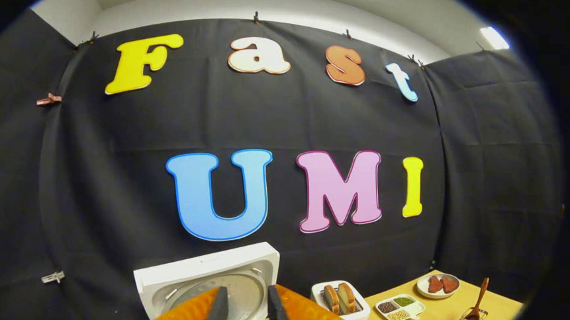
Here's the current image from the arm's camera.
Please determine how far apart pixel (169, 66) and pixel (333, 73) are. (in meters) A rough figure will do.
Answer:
0.63 m
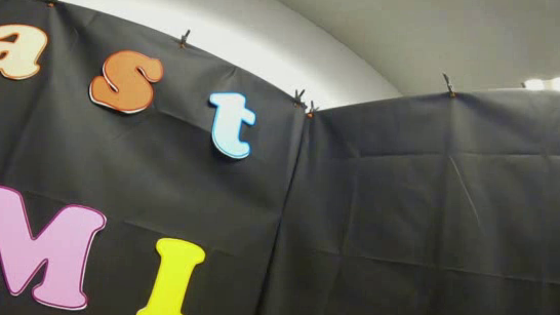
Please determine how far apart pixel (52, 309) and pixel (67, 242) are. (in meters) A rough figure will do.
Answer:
0.21 m
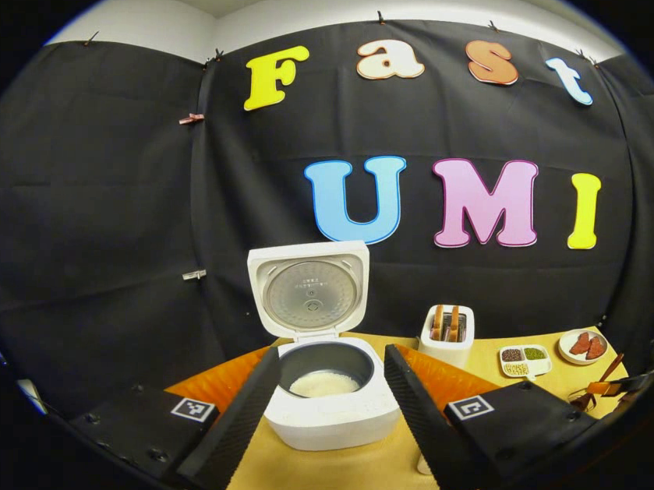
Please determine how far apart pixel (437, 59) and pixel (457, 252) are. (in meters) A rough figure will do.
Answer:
0.75 m
